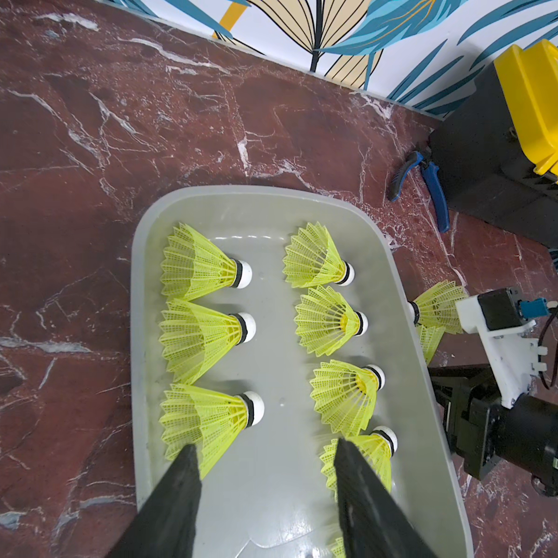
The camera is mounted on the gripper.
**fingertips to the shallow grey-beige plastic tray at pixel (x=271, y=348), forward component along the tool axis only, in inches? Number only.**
7.2

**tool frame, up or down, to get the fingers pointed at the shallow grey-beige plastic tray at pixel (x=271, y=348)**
down

